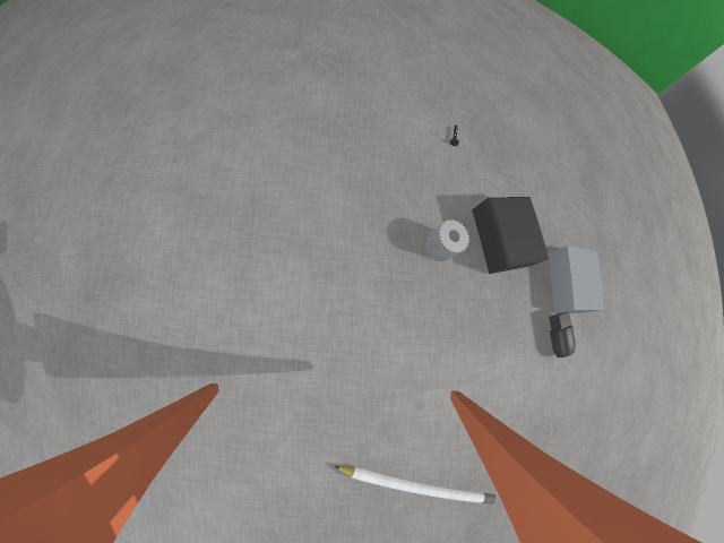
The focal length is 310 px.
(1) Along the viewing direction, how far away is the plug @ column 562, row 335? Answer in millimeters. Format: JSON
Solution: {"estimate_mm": 191}
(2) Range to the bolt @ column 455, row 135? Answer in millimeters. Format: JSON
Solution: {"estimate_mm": 220}
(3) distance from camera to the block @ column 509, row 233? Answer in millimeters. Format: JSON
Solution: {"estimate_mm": 186}
